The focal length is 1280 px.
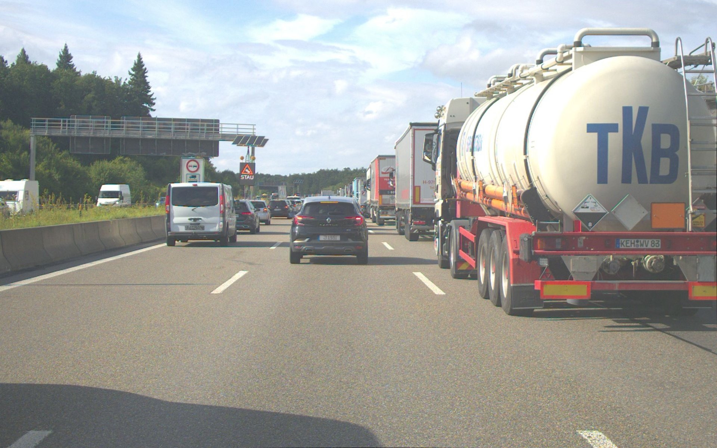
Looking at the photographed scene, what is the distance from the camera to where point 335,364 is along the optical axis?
11777 mm

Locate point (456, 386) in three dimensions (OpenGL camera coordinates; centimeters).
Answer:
(81, -134, -1035)

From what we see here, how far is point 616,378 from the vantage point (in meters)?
10.9

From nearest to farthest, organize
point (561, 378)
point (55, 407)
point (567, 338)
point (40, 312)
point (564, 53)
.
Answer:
point (55, 407) → point (561, 378) → point (567, 338) → point (40, 312) → point (564, 53)

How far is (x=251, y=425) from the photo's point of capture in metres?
8.58

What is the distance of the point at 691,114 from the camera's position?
1453cm

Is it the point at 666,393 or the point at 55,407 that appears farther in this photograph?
the point at 666,393

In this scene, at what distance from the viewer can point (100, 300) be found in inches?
734

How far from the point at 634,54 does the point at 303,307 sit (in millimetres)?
5568

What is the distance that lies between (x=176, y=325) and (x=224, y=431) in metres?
6.75

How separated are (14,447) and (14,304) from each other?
35.4 ft

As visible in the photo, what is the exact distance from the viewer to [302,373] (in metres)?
11.1

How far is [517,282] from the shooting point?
16709mm

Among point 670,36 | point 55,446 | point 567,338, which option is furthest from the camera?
point 670,36

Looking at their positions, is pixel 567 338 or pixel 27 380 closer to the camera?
pixel 27 380

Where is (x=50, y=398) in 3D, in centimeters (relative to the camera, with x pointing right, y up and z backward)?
(-229, -134, -962)

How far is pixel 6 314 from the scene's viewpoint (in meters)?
16.6

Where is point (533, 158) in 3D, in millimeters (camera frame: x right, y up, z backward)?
(2104, 715, -15148)

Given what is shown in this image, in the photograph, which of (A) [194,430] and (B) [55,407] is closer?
(A) [194,430]

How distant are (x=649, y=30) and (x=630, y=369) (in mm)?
5374

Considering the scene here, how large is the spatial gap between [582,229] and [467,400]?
18.8 ft

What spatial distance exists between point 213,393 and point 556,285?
5447 millimetres

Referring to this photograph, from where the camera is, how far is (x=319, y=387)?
1027 centimetres
